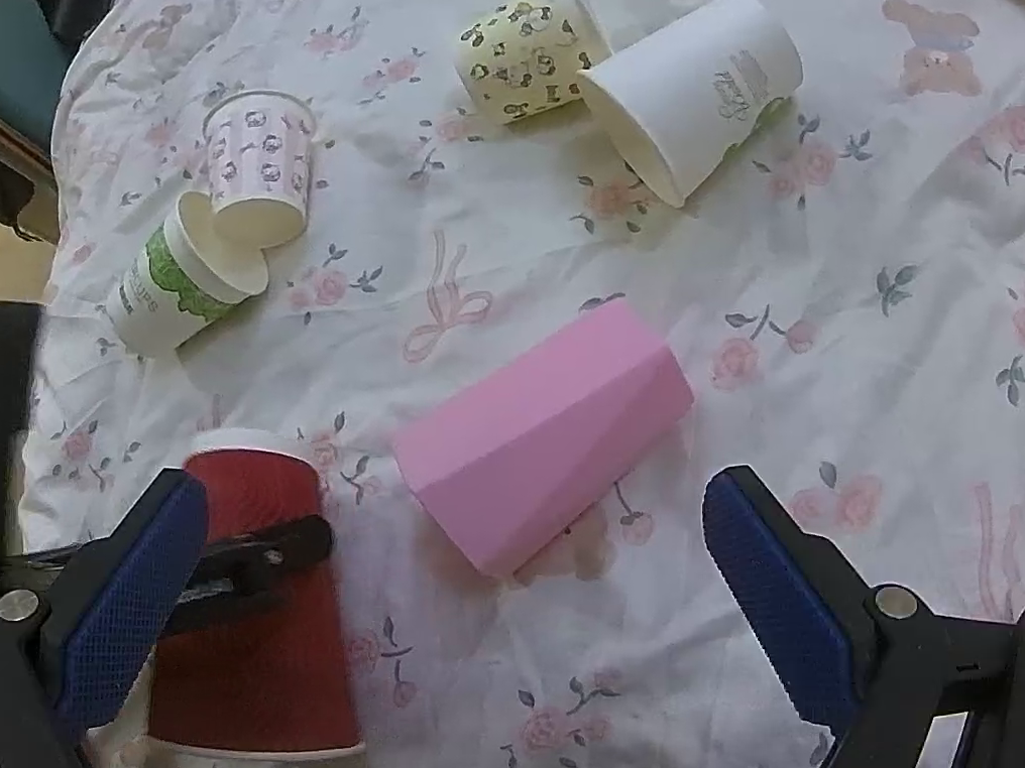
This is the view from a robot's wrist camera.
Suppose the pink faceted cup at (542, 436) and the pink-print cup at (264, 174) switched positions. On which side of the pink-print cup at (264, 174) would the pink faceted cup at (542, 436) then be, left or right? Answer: left
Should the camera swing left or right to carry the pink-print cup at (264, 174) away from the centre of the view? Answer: right
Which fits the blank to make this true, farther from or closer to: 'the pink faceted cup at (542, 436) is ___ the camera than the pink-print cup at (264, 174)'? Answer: closer to
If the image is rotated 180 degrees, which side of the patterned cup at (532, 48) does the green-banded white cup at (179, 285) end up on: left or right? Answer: right
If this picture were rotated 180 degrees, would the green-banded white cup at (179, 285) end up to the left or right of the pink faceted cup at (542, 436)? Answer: right
